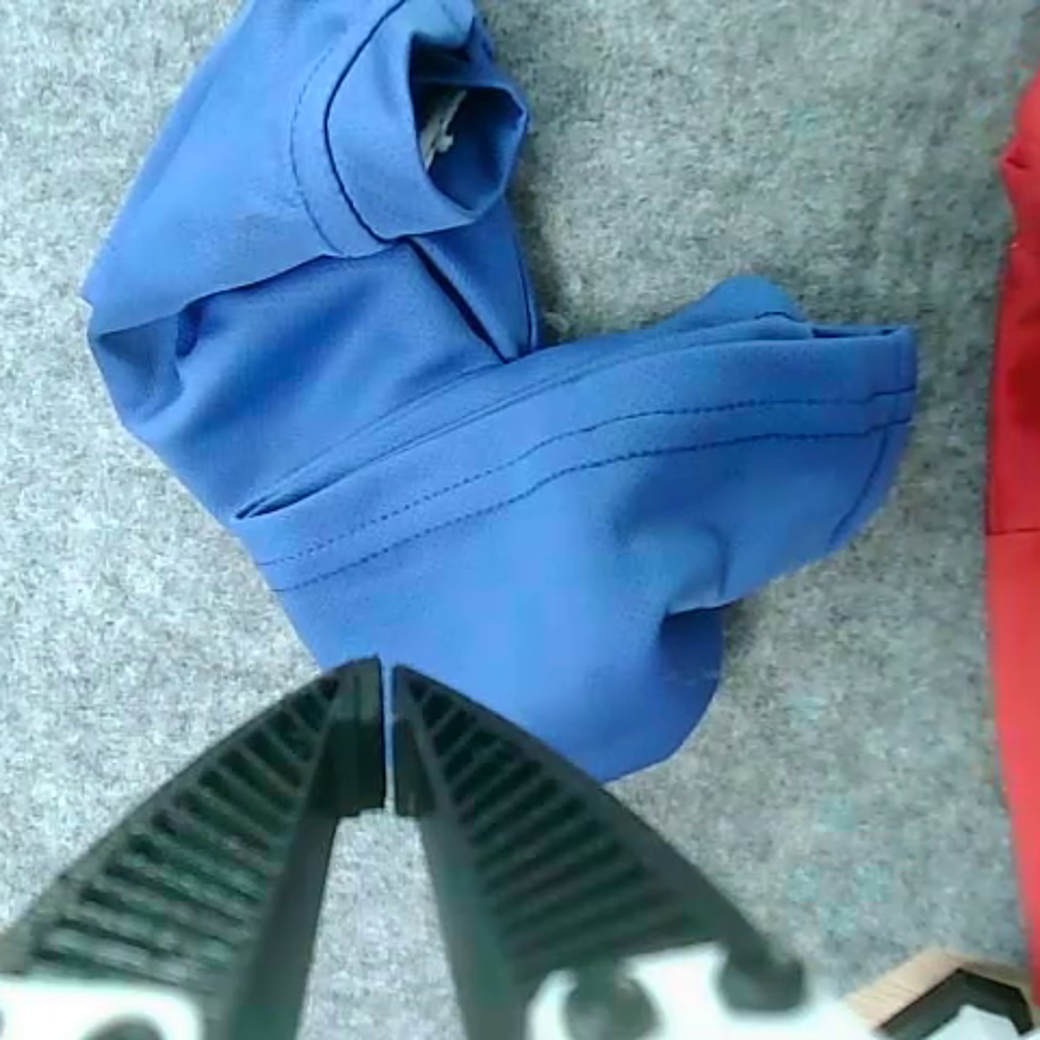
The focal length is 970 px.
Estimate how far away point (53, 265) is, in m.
0.26
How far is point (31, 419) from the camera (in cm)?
26.8
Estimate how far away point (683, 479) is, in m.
0.18
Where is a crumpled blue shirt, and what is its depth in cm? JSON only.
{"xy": [568, 542], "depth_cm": 17.9}
